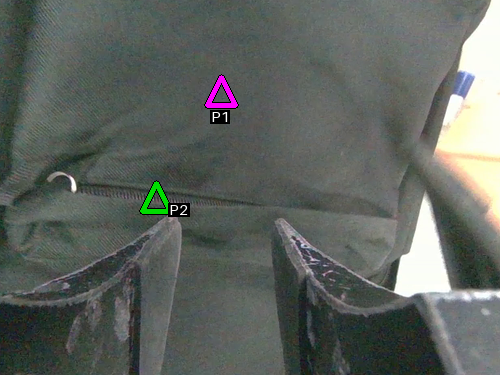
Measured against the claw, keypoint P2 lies left.
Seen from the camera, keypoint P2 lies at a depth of 6.2in.
